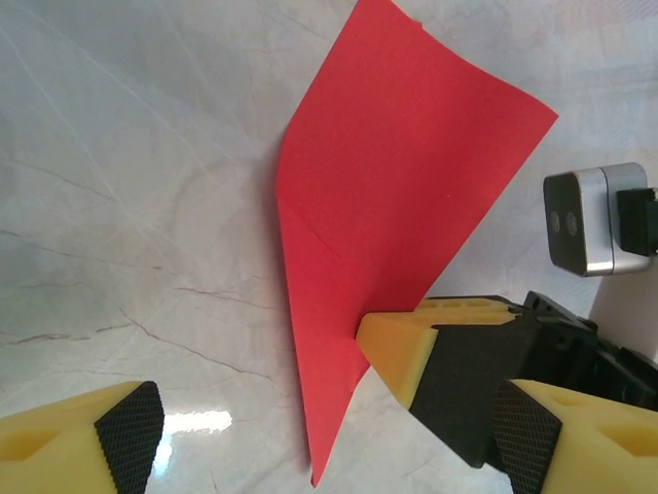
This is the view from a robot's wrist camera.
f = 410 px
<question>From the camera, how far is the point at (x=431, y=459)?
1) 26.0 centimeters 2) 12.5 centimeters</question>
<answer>1)</answer>
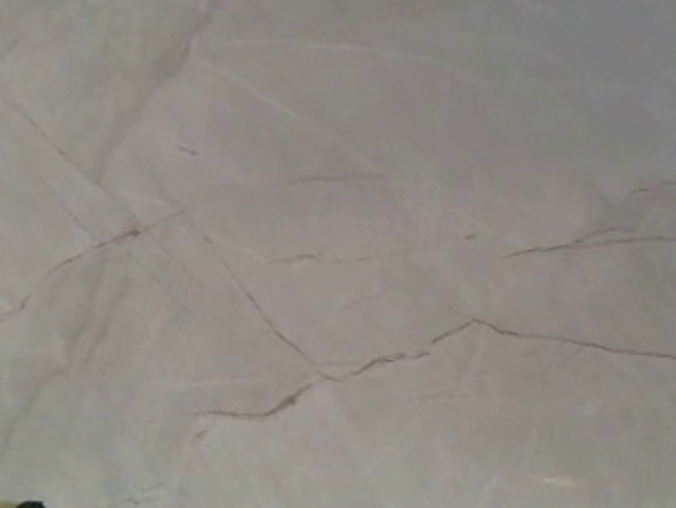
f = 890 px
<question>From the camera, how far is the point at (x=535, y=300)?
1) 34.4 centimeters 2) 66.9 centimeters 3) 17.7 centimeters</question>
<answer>3)</answer>
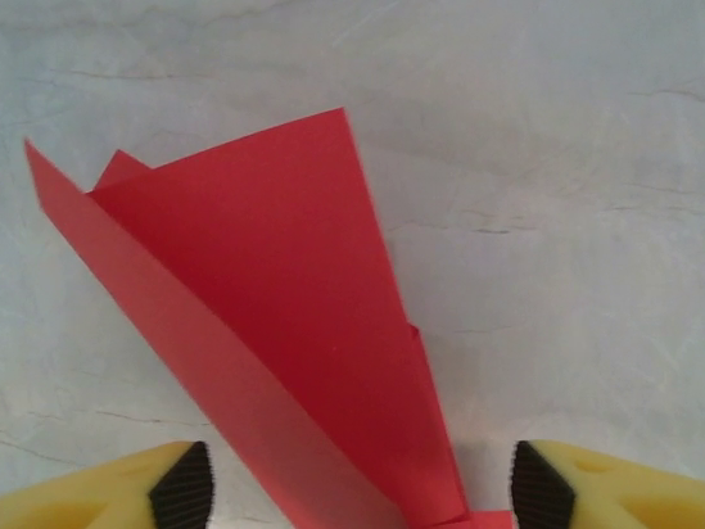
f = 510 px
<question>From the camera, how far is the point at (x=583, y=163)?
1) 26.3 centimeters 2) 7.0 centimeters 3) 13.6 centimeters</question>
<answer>3)</answer>
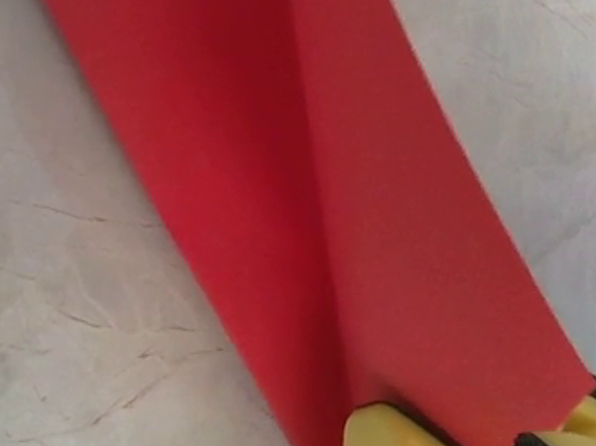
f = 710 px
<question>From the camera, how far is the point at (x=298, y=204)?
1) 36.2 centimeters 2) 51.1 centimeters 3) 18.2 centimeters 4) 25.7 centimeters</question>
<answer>3)</answer>
